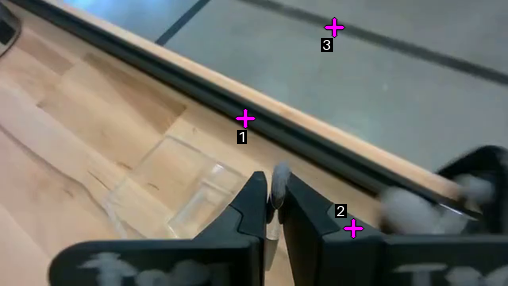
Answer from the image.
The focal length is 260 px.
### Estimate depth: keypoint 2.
62 millimetres

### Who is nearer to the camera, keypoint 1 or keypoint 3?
keypoint 1

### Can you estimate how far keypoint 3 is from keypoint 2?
1417 millimetres

